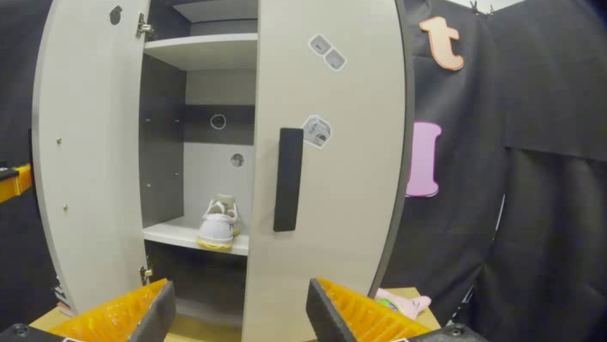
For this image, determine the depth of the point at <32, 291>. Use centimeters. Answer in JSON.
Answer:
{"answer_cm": 55}
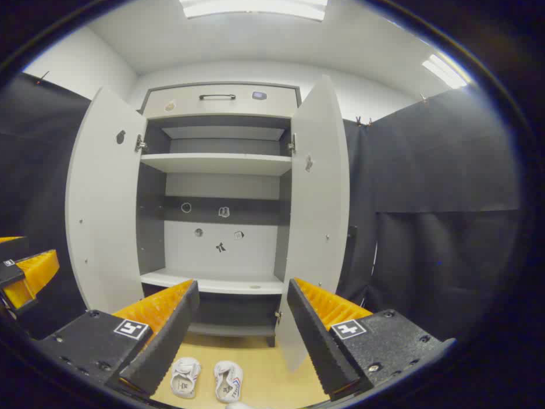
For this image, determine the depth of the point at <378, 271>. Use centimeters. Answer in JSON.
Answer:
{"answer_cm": 104}
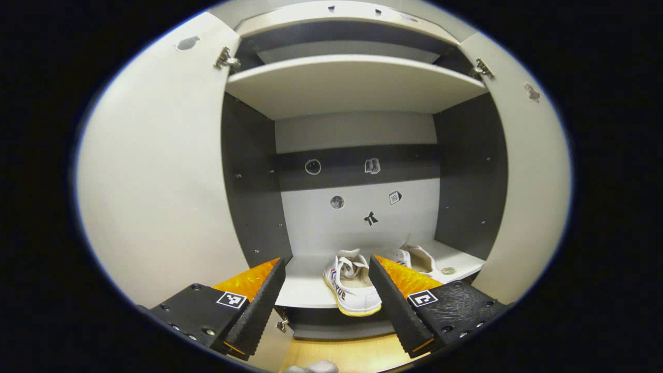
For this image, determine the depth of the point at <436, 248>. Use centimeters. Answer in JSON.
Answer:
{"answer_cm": 41}
